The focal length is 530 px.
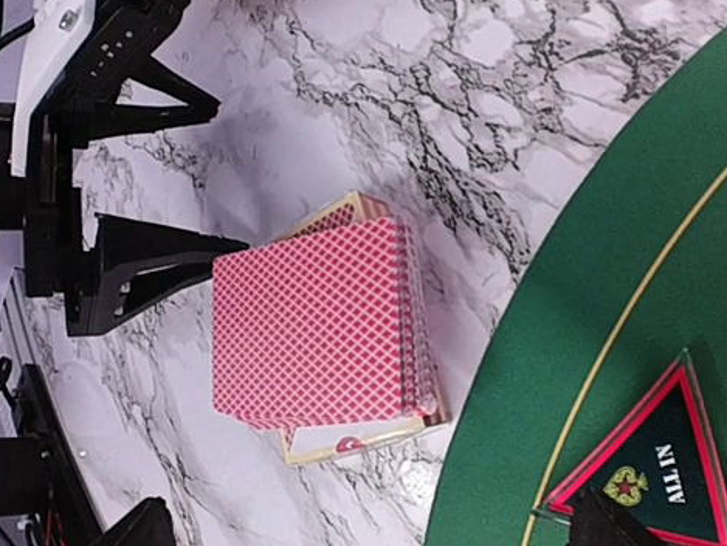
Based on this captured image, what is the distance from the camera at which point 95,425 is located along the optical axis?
12.90 inches

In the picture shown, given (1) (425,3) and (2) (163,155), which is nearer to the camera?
(1) (425,3)

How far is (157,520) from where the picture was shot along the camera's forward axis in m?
0.09

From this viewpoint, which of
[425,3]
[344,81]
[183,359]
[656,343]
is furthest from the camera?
[183,359]

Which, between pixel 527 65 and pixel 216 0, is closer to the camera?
pixel 527 65

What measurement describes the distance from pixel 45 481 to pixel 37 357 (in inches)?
4.68

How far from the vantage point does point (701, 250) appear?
0.461 feet

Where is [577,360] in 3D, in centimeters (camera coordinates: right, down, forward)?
(6.8, 2.8, 15.9)

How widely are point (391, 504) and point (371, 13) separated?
0.709 feet

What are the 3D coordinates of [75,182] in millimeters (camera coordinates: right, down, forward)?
(-244, -75, 403)

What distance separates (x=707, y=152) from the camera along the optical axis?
142mm

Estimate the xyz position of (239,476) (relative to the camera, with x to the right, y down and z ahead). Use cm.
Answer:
(-6.0, 9.8, 24.0)

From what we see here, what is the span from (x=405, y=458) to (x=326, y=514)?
4.8 centimetres

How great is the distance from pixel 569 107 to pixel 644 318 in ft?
0.26

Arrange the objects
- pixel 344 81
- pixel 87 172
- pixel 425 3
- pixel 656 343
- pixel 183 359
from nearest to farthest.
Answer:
pixel 656 343
pixel 425 3
pixel 344 81
pixel 183 359
pixel 87 172

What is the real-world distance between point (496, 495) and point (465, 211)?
101 mm

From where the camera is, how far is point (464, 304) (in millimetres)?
188

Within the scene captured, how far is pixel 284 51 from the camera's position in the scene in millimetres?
266

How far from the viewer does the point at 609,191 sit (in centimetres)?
16.0

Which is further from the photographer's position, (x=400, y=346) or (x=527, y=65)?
(x=527, y=65)

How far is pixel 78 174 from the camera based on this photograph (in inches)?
15.77

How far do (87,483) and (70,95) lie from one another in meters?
0.28

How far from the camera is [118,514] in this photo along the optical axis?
301 mm
